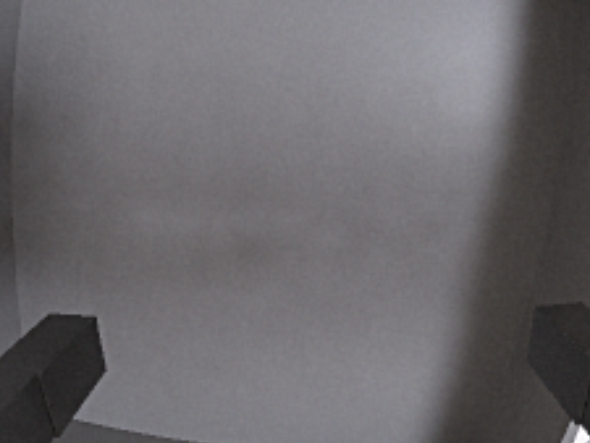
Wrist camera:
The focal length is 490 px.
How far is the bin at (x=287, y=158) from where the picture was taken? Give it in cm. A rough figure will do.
Approximately 21 centimetres.
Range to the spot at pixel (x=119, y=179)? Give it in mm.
Approximately 212 millimetres.
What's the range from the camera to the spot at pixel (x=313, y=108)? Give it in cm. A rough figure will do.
Approximately 20 centimetres.
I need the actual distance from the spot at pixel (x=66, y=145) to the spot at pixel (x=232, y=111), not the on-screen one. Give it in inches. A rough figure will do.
Approximately 3 inches.
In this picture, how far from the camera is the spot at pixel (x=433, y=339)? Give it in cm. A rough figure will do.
Approximately 23 centimetres.
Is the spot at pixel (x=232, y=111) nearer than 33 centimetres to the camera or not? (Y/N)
Y.
